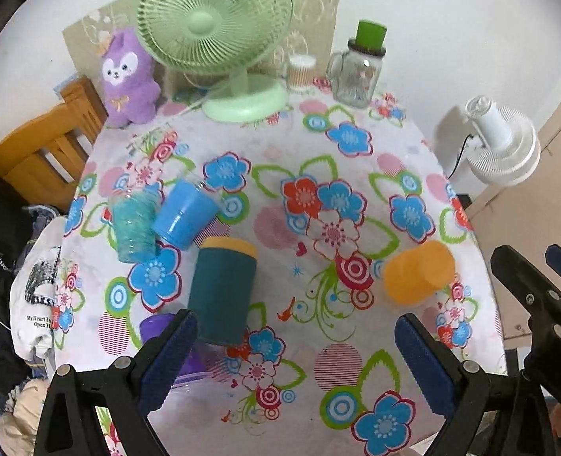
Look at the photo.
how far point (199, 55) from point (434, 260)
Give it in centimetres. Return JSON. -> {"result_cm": 38.4}
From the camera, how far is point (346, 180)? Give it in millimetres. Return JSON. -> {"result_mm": 355}
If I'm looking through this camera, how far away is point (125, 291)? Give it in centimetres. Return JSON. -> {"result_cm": 27.3}
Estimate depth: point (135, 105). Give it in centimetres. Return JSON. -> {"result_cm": 38.1}
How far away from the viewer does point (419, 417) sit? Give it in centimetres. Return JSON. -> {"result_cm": 19.8}
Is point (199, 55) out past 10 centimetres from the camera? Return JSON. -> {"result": true}
